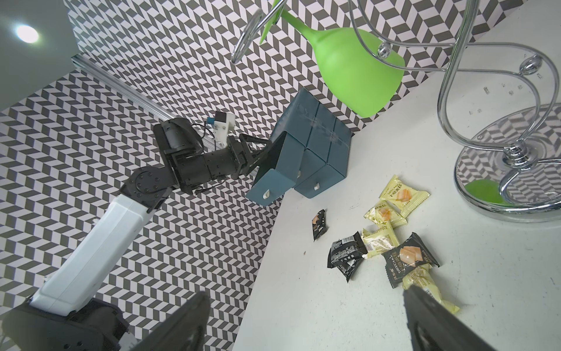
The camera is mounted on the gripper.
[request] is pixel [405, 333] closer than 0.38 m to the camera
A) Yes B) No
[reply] A) Yes
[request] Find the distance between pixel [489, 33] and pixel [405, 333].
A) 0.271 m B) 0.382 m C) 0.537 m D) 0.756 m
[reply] C) 0.537 m
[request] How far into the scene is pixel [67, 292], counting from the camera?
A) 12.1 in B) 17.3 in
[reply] A) 12.1 in
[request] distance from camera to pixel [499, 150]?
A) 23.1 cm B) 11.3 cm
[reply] A) 23.1 cm
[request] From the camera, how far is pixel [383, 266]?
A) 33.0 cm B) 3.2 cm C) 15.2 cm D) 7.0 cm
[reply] A) 33.0 cm
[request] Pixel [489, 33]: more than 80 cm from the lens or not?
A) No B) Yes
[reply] A) No
